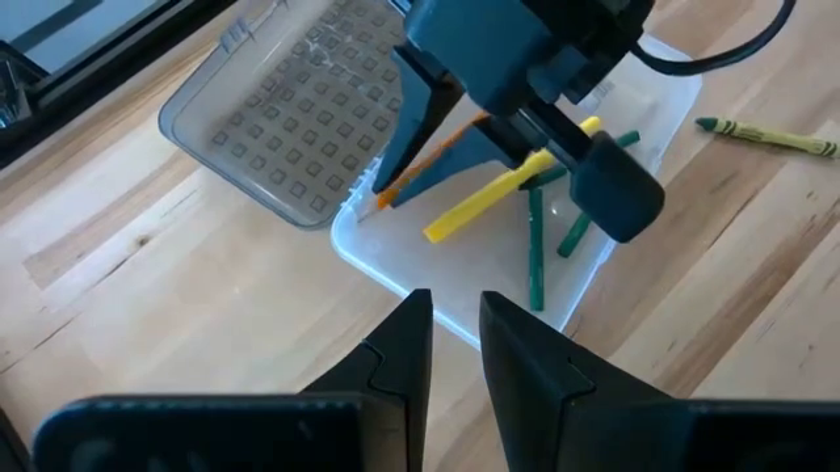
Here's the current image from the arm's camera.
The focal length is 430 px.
- Rotate this picture by 180°. Which side is the yellow marker near 505,192 on relative to the grey lid near 292,110, left or right?
= left
- If the grey lid near 292,110 shifted slightly left in the frame, would the horizontal distance between the grey lid near 292,110 and the yellow marker near 505,192 shrink?
= no
